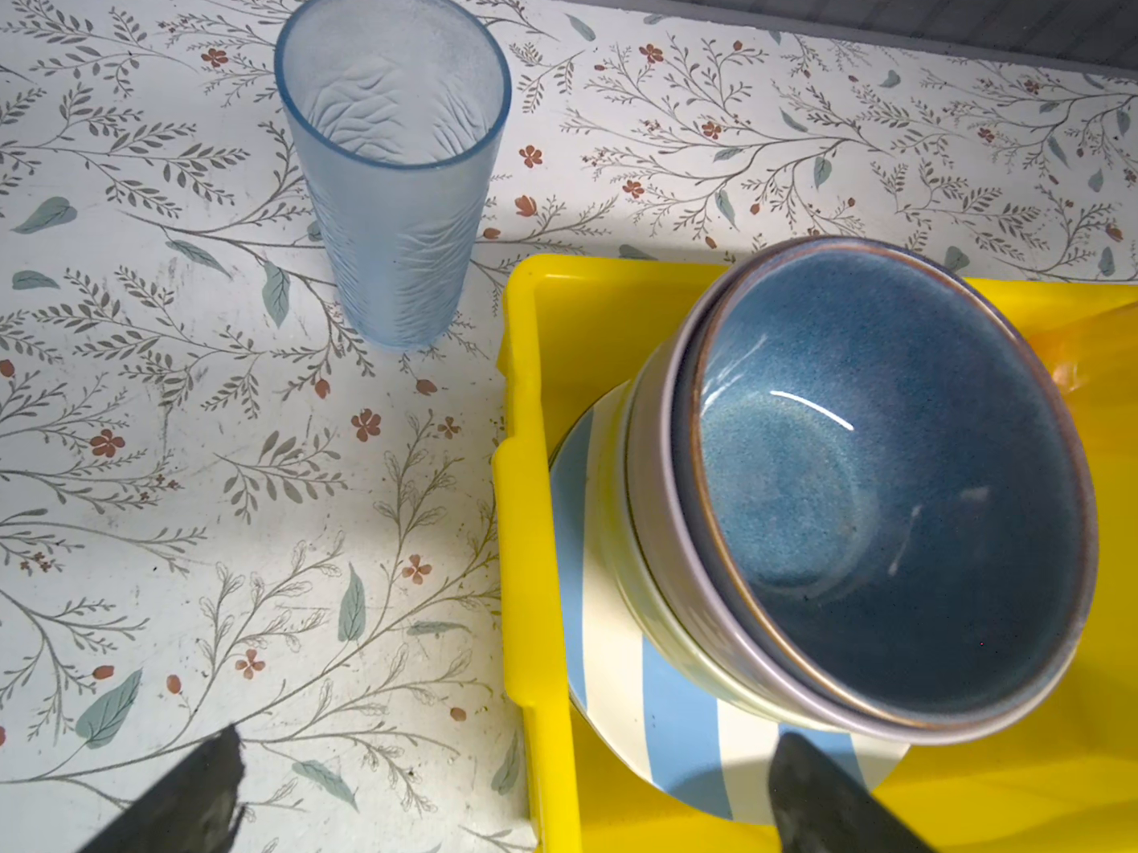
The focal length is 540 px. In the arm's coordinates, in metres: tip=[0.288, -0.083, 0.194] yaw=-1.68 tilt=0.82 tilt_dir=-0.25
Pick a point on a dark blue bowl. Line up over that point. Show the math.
Dark blue bowl: pixel (886, 488)
Going straight down, the gripper lands at: (436, 703)
Offset right in the picture ≈ 0.173 m
Offset up in the picture ≈ 0.078 m
Picture right, in the arm's axes = (cos(yaw), sin(yaw)) = (cos(-1.68), sin(-1.68)) = (-0.109, -0.994)
Picture up, in the arm's axes = (-sin(yaw), cos(yaw)) = (0.994, -0.109)
Move = offset right × picture right + offset up × picture up = 0.173 × (-0.109, -0.994) + 0.078 × (0.994, -0.109) = (0.059, -0.180) m
Target = tip + move = (0.288, -0.083) + (0.059, -0.180) = (0.347, -0.263) m
Distance to move = √(0.059² + (-0.180)²) = 0.189 m
Lined up before moving (within 0.02 m)? 0.189 ≥ 0.02, so no
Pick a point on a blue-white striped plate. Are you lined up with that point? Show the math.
Blue-white striped plate: pixel (693, 743)
Going straight down, the gripper lands at: (436, 703)
Offset right in the picture ≈ 0.107 m
Offset up in the picture ≈ -0.013 m
Picture right, in the arm's axes = (cos(yaw), sin(yaw)) = (cos(-1.68), sin(-1.68)) = (-0.109, -0.994)
Picture up, in the arm's axes = (-sin(yaw), cos(yaw)) = (0.994, -0.109)
Move = offset right × picture right + offset up × picture up = 0.107 × (-0.109, -0.994) + (-0.013) × (0.994, -0.109) = (-0.025, -0.105) m
Target = tip + move = (0.288, -0.083) + (-0.025, -0.105) = (0.263, -0.188) m
Distance to move = √((-0.025)² + (-0.105)²) = 0.108 m
Lined up (within 0.02 m)? 0.108 ≥ 0.02, so no
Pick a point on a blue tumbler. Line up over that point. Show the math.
Blue tumbler: pixel (388, 63)
Going straight down, the gripper lands at: (436, 703)
Offset right in the picture ≈ -0.035 m
Offset up in the picture ≈ 0.239 m
Picture right, in the arm's axes = (cos(yaw), sin(yaw)) = (cos(-1.68), sin(-1.68)) = (-0.109, -0.994)
Picture up, in the arm's axes = (-sin(yaw), cos(yaw)) = (0.994, -0.109)
Move = offset right × picture right + offset up × picture up = -0.035 × (-0.109, -0.994) + 0.239 × (0.994, -0.109) = (0.241, 0.009) m
Target = tip + move = (0.288, -0.083) + (0.241, 0.009) = (0.529, -0.074) m
Distance to move = √(0.241² + 0.009²) = 0.241 m
Lined up before moving (within 0.02 m)? 0.241 ≥ 0.02, so no
